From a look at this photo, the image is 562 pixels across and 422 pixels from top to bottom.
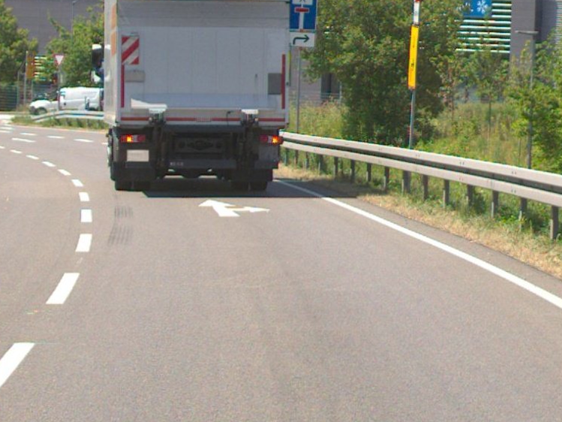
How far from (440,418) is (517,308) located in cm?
607

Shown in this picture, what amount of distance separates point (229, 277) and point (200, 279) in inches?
13.0

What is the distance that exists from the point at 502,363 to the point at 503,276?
681 cm

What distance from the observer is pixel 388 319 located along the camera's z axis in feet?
57.0

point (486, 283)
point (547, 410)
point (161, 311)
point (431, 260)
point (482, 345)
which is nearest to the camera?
point (547, 410)

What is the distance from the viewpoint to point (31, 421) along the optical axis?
12.0 meters

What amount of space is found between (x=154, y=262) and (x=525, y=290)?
14.0ft

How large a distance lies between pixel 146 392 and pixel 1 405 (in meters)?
0.91

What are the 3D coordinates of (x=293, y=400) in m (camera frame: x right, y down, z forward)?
(0.06, 0.94, 12.90)

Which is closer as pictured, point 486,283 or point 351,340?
point 351,340

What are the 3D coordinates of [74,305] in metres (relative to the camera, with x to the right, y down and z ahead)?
(-1.47, 0.66, 18.42)

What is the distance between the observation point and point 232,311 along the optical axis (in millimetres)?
17890

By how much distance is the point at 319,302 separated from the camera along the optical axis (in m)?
18.6

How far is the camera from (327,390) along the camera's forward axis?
43.7 feet

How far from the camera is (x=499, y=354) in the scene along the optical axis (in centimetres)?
1519

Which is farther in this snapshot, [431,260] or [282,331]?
[431,260]

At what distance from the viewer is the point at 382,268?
22244mm

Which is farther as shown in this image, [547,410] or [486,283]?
[486,283]

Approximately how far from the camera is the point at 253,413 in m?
12.4

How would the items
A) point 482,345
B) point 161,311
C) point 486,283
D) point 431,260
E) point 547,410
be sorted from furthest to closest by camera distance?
point 431,260
point 486,283
point 161,311
point 482,345
point 547,410

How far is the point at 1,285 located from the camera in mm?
19849

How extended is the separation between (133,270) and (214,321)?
186 inches

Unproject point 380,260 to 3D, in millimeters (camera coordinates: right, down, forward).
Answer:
(902, 448, 23293)
